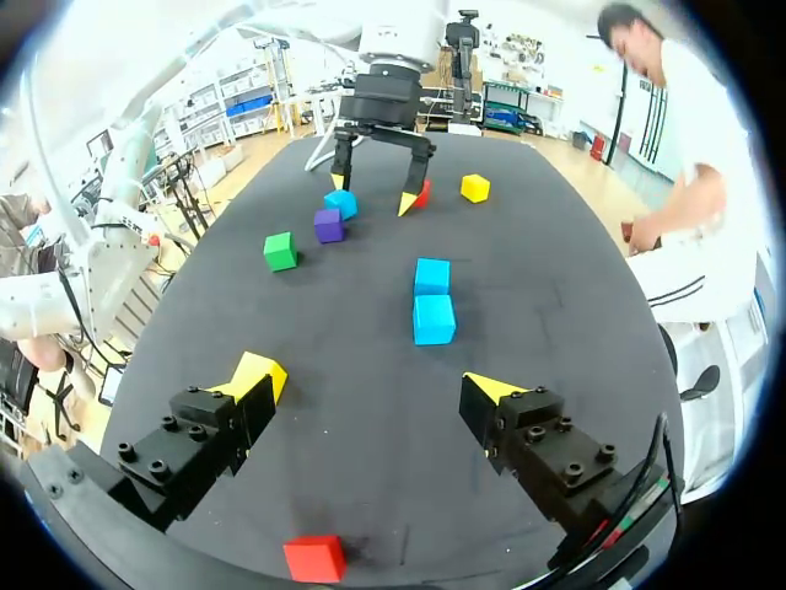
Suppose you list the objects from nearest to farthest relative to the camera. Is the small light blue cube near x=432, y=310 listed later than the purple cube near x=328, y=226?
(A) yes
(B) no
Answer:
(B) no
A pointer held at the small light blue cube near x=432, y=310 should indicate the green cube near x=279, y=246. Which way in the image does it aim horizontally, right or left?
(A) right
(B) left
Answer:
(B) left
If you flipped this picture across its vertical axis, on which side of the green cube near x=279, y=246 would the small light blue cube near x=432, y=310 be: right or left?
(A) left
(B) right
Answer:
(A) left
